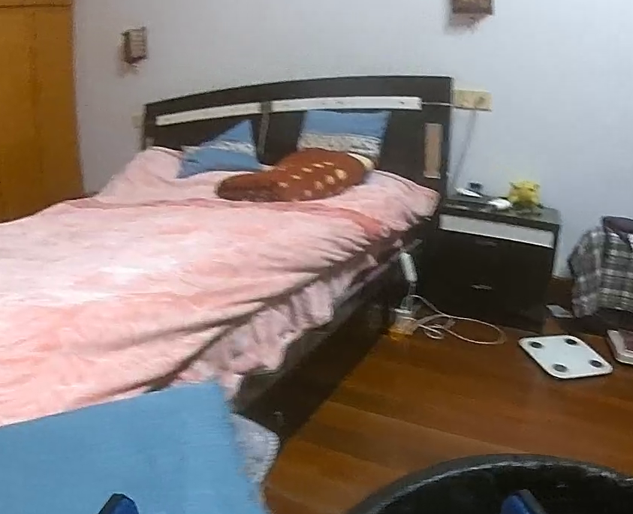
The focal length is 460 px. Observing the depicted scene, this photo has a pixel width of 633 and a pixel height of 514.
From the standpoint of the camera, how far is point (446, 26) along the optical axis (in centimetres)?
189.6

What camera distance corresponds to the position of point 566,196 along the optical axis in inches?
71.68

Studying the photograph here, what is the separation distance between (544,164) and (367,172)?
0.786m

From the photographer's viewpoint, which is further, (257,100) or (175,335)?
(257,100)

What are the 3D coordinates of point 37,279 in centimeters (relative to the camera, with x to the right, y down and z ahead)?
(-58.1, 1.7, 83.8)

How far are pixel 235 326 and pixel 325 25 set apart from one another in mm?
1847

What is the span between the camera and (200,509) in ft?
1.043

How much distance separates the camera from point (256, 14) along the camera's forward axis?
2.311 metres

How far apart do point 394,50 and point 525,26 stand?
0.624m

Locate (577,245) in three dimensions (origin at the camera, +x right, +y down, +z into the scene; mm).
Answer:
(1070, -98, 1699)

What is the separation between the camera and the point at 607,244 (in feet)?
5.104

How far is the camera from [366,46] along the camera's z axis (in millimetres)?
2093

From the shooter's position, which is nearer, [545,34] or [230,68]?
[545,34]

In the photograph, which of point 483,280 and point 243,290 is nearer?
point 243,290

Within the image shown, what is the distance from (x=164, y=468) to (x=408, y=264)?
138.3 centimetres

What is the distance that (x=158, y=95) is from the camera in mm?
2760

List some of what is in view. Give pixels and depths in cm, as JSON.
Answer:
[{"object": "black nightstand", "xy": [495, 259], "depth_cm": 169.5}, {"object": "dark-framed bed", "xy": [140, 281], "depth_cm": 82.1}, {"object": "glossy wood floor", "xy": [469, 409], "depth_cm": 122.9}]

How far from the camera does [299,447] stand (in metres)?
1.089
